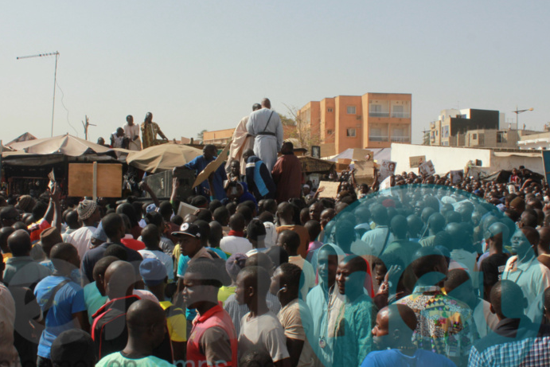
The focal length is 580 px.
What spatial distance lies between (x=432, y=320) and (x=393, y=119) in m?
69.2

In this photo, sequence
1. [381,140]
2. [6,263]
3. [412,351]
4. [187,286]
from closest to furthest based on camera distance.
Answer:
[412,351]
[187,286]
[6,263]
[381,140]

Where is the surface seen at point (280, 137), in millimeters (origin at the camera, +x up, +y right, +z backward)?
(814, 98, -10189)

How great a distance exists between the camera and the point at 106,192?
744cm

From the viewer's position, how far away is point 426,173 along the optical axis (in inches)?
812

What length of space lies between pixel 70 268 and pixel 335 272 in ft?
6.37

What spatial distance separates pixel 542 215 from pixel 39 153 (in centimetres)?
1134

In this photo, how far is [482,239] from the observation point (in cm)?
698

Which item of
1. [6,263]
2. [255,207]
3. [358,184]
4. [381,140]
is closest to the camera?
[6,263]

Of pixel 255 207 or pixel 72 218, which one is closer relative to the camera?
pixel 72 218

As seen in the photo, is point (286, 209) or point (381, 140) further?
point (381, 140)

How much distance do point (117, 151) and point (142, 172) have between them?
1.08 meters

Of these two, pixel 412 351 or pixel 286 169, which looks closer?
pixel 412 351

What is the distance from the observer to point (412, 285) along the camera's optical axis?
4269 mm

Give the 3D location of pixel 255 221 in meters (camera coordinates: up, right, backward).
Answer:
(-0.39, -0.19, -5.88)

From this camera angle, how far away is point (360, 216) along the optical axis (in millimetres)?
7455

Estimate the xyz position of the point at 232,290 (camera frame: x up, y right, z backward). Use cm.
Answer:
(-77, -30, -419)

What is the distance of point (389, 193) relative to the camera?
11128 mm

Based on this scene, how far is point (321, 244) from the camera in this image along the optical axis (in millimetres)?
5907

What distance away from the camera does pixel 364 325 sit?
3.53 metres

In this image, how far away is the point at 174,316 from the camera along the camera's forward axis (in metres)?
3.87

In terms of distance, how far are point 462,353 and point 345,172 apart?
17172 mm

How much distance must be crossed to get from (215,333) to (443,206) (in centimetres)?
642
